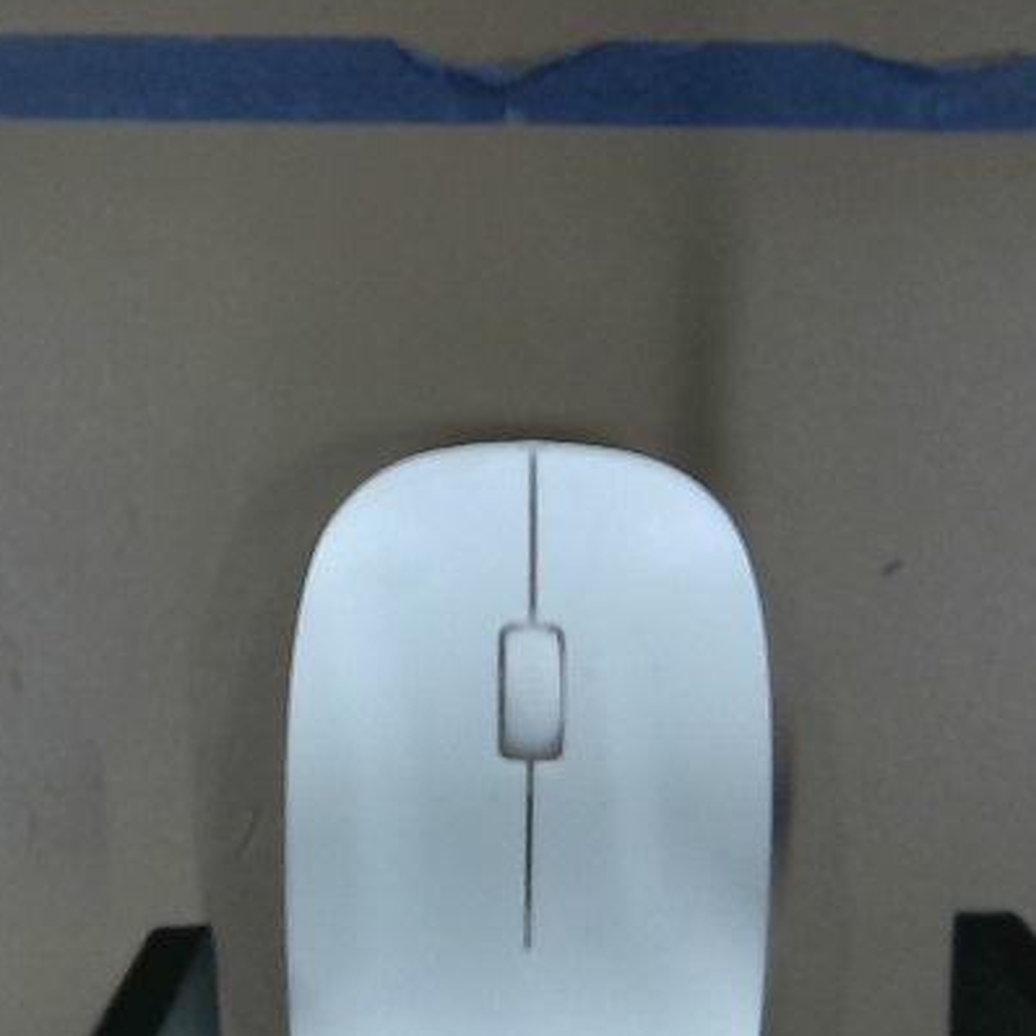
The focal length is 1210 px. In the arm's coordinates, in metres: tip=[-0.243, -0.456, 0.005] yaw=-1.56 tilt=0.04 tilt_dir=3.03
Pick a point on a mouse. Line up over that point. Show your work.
Mouse: at (529, 706)
Going straight down, the gripper lands at: (576, 949)
Gap right in the picture ≈ -0.007 m
Gap up in the picture ≈ 0.039 m
Picture right, in the arm's axes = (cos(yaw), sin(yaw)) = (cos(-1.56), sin(-1.56)) = (0.011, -1.000)
Picture up, in the arm's axes = (-sin(yaw), cos(yaw)) = (1.000, 0.011)
Move = gap right · picture right + gap up · picture up = -0.007 · (0.011, -1.000) + 0.039 · (1.000, 0.011) = (0.039, 0.007) m
Target = tip + move = (-0.243, -0.456) + (0.039, 0.007) = (-0.204, -0.449) m
Length of the move = √(0.039² + 0.007²) = 0.040 m
Lined up already (within 0.02 m)? 0.040 ≥ 0.02, so no
